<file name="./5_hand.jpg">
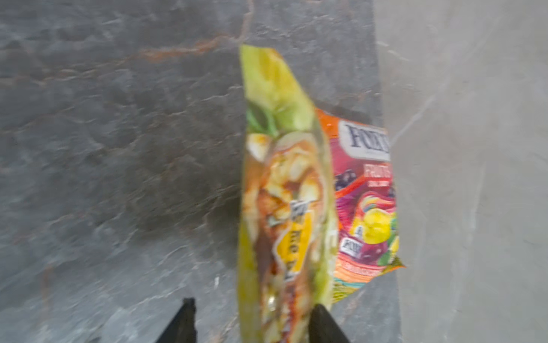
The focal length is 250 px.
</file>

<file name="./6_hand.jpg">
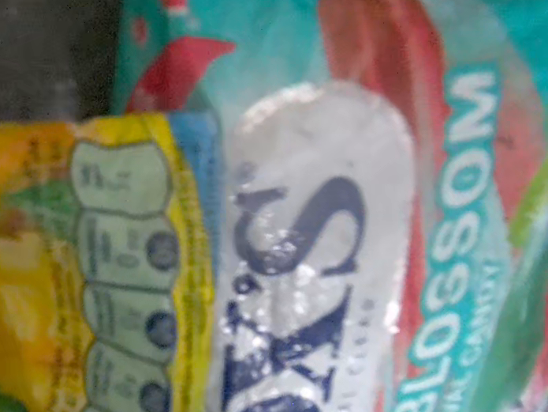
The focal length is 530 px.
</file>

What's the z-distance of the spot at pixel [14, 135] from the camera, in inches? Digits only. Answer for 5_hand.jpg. 4
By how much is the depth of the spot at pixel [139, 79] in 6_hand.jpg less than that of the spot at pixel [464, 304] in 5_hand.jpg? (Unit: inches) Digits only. 11
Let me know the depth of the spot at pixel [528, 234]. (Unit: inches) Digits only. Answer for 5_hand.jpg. 12
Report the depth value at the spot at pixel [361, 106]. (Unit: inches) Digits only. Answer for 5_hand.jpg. 12
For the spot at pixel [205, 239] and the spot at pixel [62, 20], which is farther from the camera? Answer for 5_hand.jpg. spot at pixel [205, 239]
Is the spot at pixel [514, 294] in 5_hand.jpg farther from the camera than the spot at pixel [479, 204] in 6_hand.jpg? Yes
